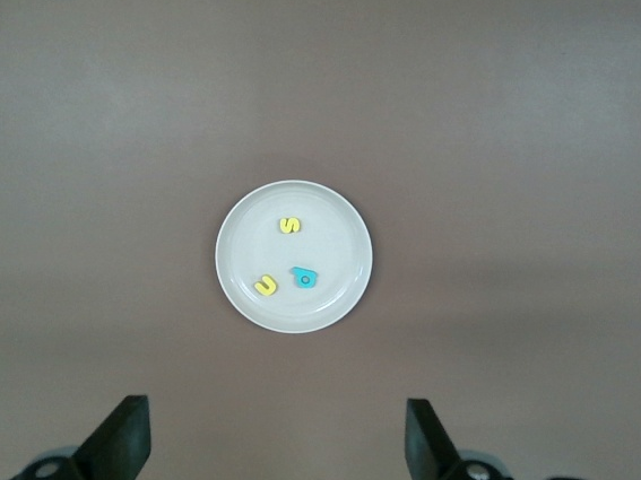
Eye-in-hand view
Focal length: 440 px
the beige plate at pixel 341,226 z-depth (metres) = 0.559
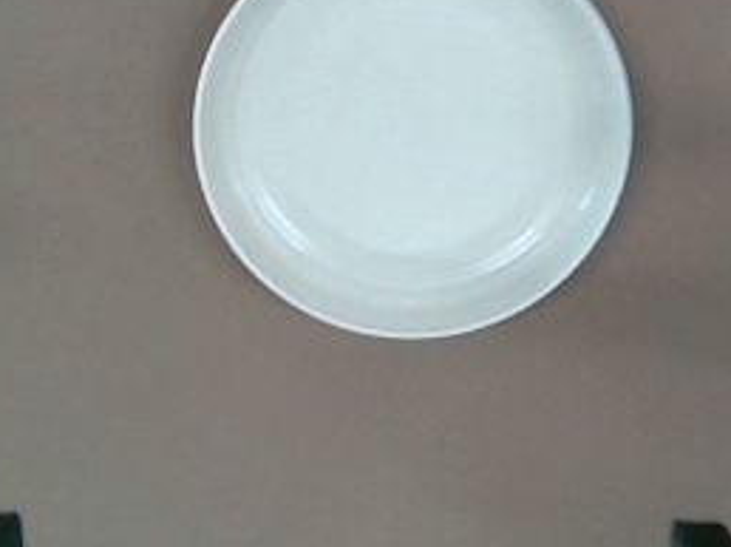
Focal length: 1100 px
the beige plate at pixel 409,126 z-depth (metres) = 0.510
